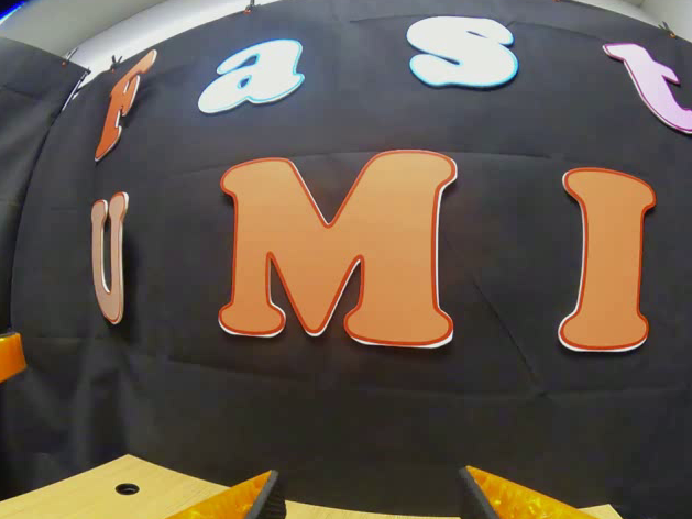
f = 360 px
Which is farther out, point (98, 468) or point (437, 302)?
Point (98, 468)
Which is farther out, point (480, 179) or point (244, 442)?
Point (244, 442)
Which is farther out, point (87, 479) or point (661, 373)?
Point (87, 479)
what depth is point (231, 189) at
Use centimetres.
Roughly 50.4 cm
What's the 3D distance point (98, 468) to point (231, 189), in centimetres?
Roughly 73.0 cm
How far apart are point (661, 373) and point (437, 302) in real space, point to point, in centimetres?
Roughly 38.6 cm
